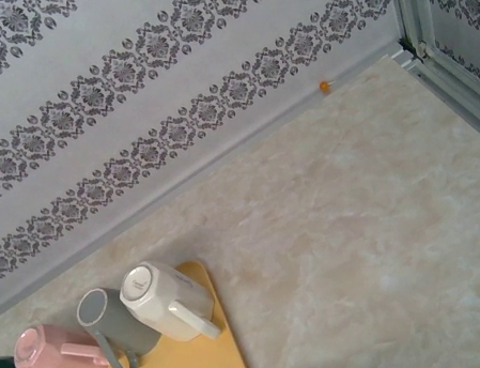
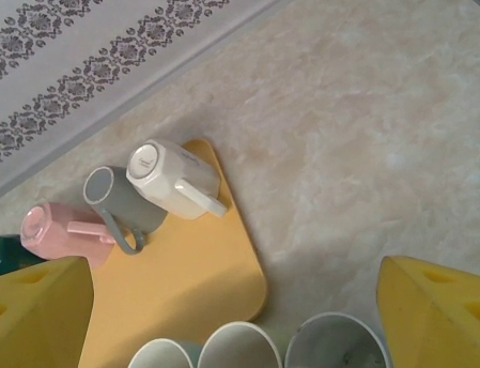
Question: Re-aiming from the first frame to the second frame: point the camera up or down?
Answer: down

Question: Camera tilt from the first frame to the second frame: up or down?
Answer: down

